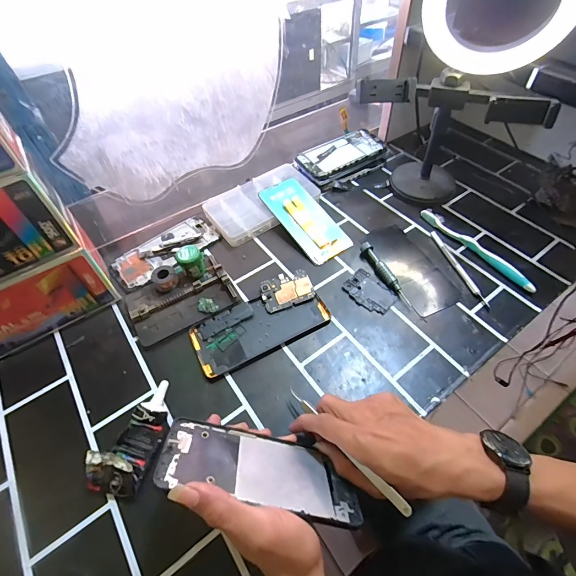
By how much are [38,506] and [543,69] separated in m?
0.698

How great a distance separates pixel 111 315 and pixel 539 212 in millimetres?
634

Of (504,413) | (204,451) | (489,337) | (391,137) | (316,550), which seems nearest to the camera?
(316,550)

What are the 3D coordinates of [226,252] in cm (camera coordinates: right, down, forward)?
(-9.0, -5.4, 51.2)

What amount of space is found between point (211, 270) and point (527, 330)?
1205mm

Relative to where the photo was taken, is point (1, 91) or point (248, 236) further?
point (248, 236)

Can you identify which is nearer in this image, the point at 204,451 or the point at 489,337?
the point at 204,451

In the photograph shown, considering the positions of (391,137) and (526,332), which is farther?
(526,332)

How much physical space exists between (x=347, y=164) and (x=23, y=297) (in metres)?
0.482

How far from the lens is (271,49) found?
1.544 ft

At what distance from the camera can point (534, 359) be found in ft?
3.811

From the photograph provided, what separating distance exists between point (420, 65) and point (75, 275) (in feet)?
1.866

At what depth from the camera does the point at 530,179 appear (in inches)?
21.38

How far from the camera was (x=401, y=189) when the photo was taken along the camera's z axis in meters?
0.560

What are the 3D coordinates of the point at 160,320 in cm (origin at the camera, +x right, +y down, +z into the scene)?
(-15.7, 3.9, 43.9)

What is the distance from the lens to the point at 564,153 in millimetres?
535

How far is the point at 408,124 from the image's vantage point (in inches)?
24.52

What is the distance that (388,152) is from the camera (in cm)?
62.4

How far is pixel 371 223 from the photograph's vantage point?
532 mm

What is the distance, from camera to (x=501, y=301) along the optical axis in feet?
1.436

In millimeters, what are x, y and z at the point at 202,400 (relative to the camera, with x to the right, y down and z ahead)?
(-91, 119, 384)

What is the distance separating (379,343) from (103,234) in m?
0.454

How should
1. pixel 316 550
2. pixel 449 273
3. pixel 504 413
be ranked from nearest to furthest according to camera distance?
pixel 316 550 < pixel 449 273 < pixel 504 413
